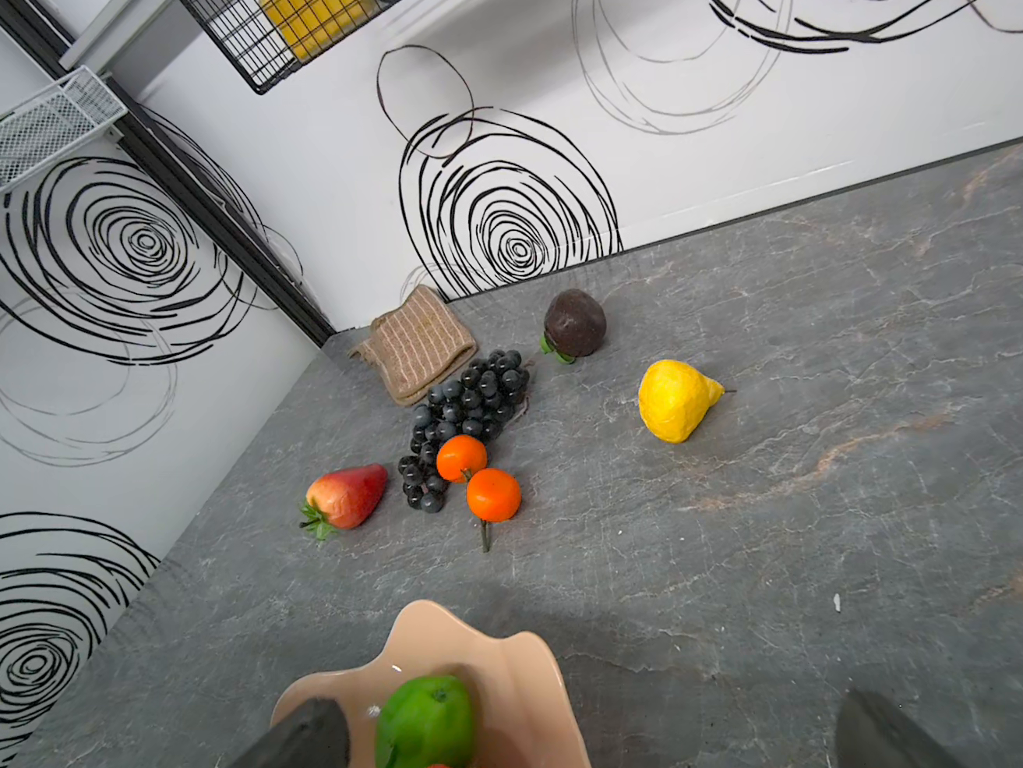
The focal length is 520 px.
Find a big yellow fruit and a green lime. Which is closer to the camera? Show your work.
Big yellow fruit: at (676, 393), depth: about 36.7 cm
Green lime: at (427, 727), depth: about 26.6 cm
Depths: 26.6 < 36.7
Answer: green lime
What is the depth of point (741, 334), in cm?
44.1
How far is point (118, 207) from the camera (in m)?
0.71
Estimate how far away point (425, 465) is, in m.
0.49
